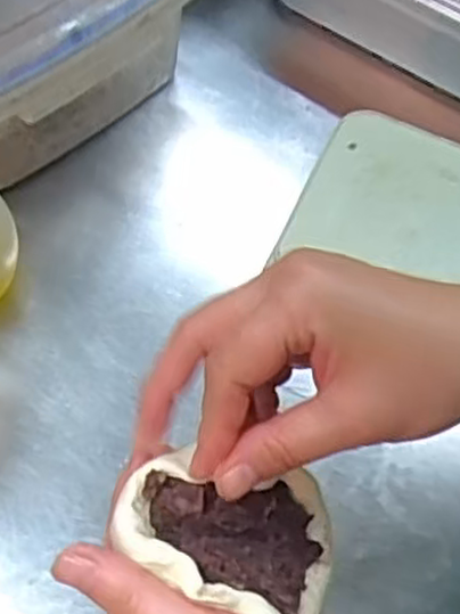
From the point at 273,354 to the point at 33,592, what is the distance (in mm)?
242

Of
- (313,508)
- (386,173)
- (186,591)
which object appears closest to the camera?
(186,591)

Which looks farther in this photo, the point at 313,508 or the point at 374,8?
the point at 374,8

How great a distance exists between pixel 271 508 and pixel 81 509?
0.574ft

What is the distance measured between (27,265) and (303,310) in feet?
1.04

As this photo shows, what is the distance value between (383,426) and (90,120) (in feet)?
1.13

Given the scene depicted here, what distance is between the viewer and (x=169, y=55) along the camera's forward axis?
1.844 feet

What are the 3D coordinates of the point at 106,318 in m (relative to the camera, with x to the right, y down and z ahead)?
(-0.078, 0.007, 0.516)

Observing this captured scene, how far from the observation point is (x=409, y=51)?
1.914 feet

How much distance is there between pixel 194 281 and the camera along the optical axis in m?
0.53

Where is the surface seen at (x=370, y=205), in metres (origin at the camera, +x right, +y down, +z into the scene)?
(0.091, -0.066, 0.534)

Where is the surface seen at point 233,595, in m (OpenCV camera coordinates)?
(0.001, 0.100, 0.295)

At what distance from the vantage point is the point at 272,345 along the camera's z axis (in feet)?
0.93

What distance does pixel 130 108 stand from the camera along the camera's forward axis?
0.58 metres

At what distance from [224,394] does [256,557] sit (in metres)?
0.07

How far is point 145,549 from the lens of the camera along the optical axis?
0.30 meters

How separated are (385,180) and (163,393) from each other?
0.28 m

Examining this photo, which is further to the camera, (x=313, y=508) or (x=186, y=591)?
(x=313, y=508)

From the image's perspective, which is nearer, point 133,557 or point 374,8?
point 133,557

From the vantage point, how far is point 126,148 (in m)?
0.58

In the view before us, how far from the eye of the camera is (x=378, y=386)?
0.29 m

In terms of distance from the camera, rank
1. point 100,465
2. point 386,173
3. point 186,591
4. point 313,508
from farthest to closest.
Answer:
point 386,173, point 100,465, point 313,508, point 186,591

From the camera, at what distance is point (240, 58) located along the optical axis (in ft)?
2.05
